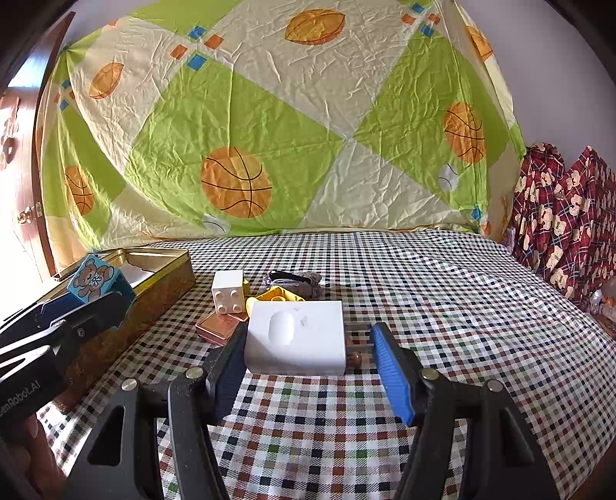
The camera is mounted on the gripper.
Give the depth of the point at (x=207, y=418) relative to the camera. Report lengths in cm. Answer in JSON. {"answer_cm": 6}
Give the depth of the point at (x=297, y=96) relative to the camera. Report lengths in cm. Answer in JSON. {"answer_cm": 39}
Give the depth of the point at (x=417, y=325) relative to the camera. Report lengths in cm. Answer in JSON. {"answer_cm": 22}
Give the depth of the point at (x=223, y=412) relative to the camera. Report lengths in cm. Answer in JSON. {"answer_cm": 7}
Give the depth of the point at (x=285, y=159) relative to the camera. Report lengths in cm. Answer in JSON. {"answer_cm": 44}
